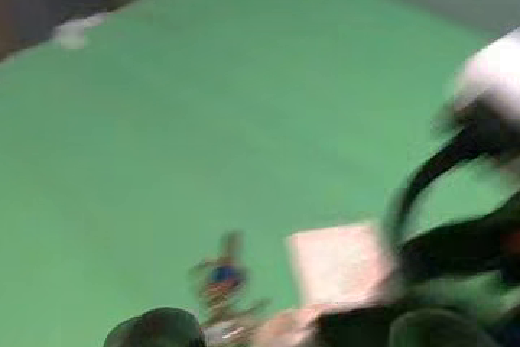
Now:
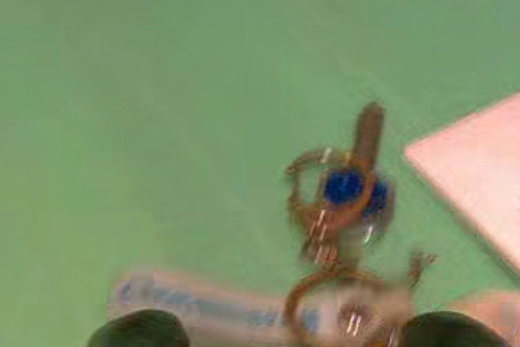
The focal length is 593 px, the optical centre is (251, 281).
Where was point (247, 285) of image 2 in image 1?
hidden
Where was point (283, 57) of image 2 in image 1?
[187, 210]
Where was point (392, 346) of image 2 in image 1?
[249, 339]
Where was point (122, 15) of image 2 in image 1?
[94, 195]
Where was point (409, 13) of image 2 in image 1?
[251, 178]
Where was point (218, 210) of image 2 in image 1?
[163, 293]
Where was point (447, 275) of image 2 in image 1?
[273, 308]
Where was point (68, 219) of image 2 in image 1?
[87, 307]
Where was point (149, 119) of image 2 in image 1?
[120, 252]
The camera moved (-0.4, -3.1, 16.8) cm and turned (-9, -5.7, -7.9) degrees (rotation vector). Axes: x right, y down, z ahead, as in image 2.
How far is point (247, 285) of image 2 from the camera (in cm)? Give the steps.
Match in image 1: hidden, so can't triangulate
Depth: about 14.9 cm
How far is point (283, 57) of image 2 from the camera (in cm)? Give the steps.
Match in image 1: (187, 210)
Lens distortion: small
Corrected for the turn = (187, 210) rotated by (9, 5.7, 7.9) degrees = (262, 109)
Parallax in y = 109 - 57 = 52 px
Pixels from centre = 109 - 281 = -172 px
Depth = (focal length * move down - pixels from centre * move ahead) / parallax = (593 * (-3.1) - (-172) * 16.8) / 52 = (-1838.3 - (-2889.6)) / 52 = 1051.3 / 52 = 20.2 cm
